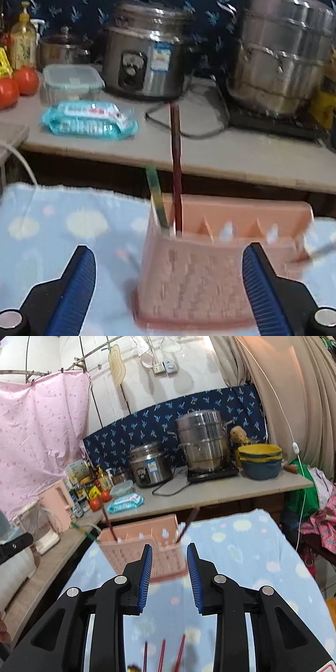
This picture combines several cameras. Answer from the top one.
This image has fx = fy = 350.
the rice cooker seen at (146, 51) how wide
Answer in a sentence.
I'd estimate 22.0 centimetres.
As seen in the photo, which lies farther from the camera: the wipes pack seen at (90, 120) or the rice cooker seen at (146, 51)? Answer in a sentence.
The rice cooker is farther.
